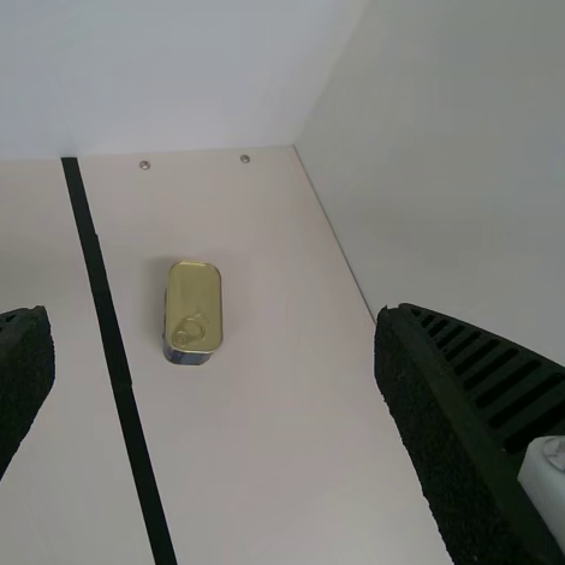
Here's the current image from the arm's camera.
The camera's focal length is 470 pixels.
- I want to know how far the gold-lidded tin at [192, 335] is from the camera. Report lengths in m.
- Its depth is about 0.461 m.
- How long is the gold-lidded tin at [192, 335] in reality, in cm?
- It's about 10.7 cm long.
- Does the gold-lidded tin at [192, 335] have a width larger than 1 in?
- Yep.
